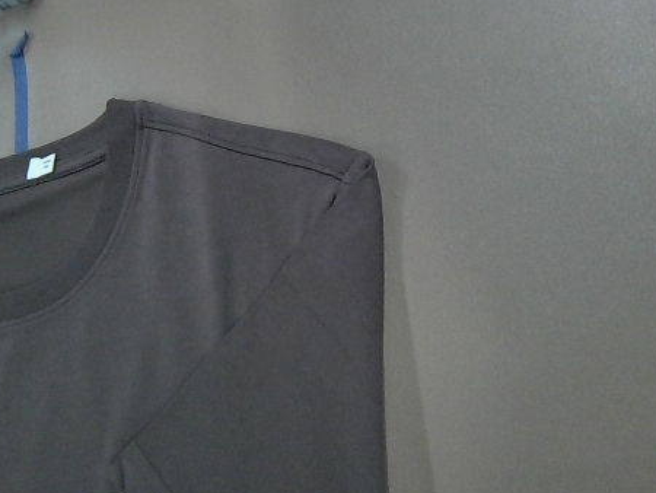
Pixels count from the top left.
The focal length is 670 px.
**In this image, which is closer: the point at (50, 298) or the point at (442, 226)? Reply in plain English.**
The point at (442, 226) is nearer the lens.

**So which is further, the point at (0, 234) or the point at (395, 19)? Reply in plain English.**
Looks like the point at (0, 234).

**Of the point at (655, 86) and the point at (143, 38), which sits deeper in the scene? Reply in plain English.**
Farther: the point at (143, 38)

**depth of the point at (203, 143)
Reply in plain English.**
That's 355 millimeters.

